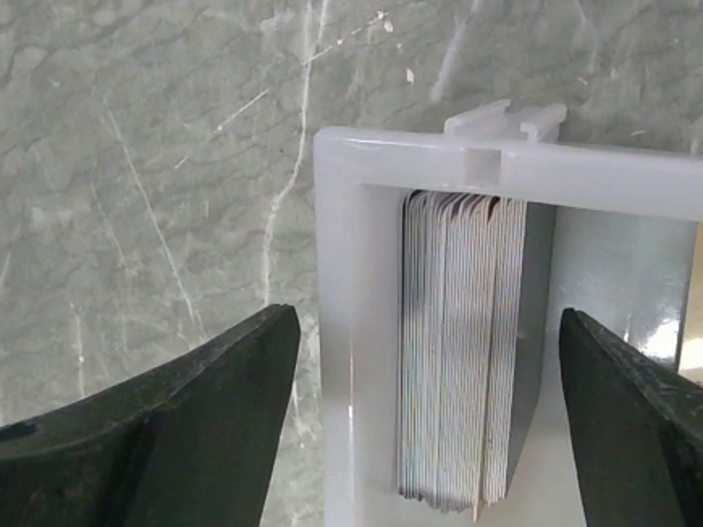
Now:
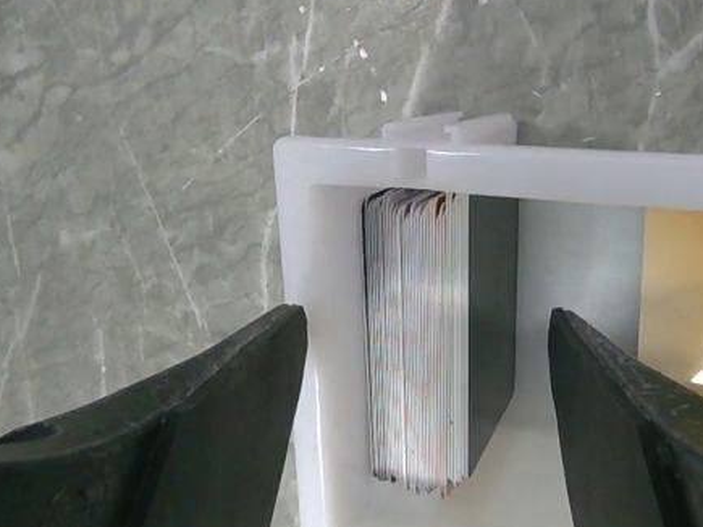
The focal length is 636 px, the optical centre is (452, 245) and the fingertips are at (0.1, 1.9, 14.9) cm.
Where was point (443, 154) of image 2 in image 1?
[512, 156]
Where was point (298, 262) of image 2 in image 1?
[336, 264]
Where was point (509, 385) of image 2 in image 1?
[534, 392]
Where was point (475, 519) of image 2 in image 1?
out of view
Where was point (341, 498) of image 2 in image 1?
[368, 521]
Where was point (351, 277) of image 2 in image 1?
[388, 281]
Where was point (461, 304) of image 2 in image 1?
[508, 316]
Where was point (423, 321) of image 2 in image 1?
[464, 332]
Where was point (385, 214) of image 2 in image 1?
[428, 214]
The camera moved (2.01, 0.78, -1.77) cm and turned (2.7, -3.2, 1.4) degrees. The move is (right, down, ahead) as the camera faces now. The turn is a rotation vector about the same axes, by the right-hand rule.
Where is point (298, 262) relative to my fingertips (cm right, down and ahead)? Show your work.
In image 1: (336, 264)
Lens distortion: small
With the camera's turn undone = (336, 264) rotated by (-2.7, 3.2, -1.4) degrees = (373, 296)
Disparity in x = 373 - 298 = 75 px
Pixels from centre = 373 - 452 = -79 px
Depth = (focal length * move right - pixels from centre * move ahead) / disparity = (636 * 2.01 - (-79) * (-1.77)) / 75 = (1278.36 - 139.83) / 75 = 1138.53 / 75 = 15.2 cm
Right of the camera = (x - centre x) * depth / focal length = (298 - 452) * 15.2 / 636 = -3.7 cm
Down from the camera = (y - centre y) * depth / focal length = (262 - 245) * 15.2 / 636 = 0.4 cm
Offset = (right, down, depth) - fingertips = (-3.7, 0.4, 15.2) - (0.1, 1.9, 14.9) = (-3.8, -1.5, 0.3) cm
Would closing now pinch that exact spot? maybe
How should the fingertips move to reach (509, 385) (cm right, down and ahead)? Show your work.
In image 1: (534, 392)
Lens distortion: small
With the camera's turn undone = (534, 392) rotated by (-2.7, 3.2, -1.4) degrees = (576, 423)
Disparity in x = 576 - 509 = 67 px
Pixels from centre = 576 - 452 = 124 px
Depth = (focal length * move right - pixels from centre * move ahead) / disparity = (636 * 2.01 - 124 * (-1.77)) / 67 = (1278.36 - (-219.48)) / 67 = 1497.84 / 67 = 22.4 cm
Right of the camera = (x - centre x) * depth / focal length = (509 - 452) * 22.4 / 636 = 2.0 cm
Down from the camera = (y - centre y) * depth / focal length = (385 - 245) * 22.4 / 636 = 4.9 cm
Offset = (right, down, depth) - fingertips = (2.0, 4.9, 22.4) - (0.1, 1.9, 14.9) = (1.9, 3.0, 7.5) cm
Would closing now pinch that exact spot? no
